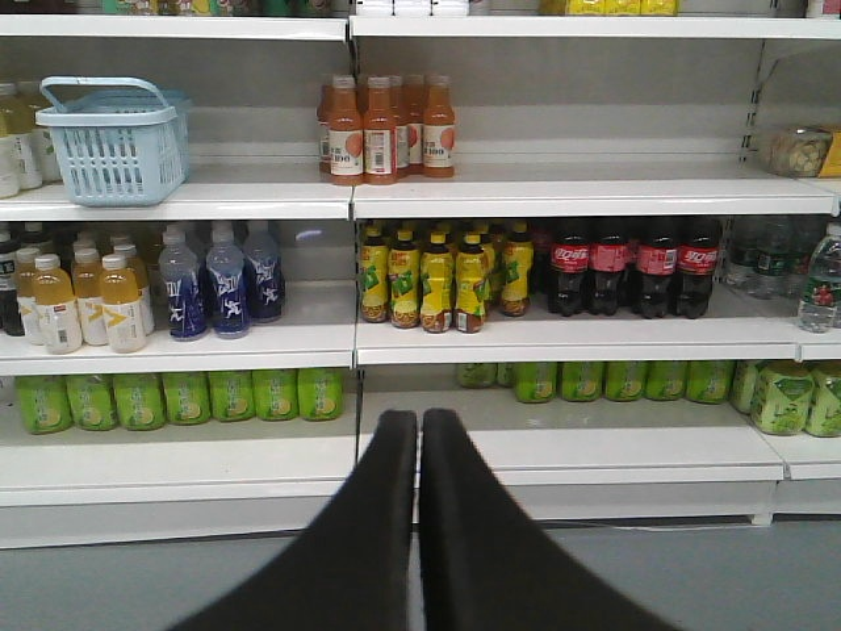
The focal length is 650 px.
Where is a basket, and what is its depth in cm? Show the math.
Pixel: (116, 146)
Edge pixels: (51, 141), (187, 141)
Size in pixels = 187 - 51 = 136 px
Real size ≈ 23.2 cm
Distance = focal length × real size / size in pixels = 650 × 23.2 / 136 = 110.9 cm
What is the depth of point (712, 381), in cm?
151.8
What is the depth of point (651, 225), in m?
1.36
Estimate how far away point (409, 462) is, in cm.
9.5
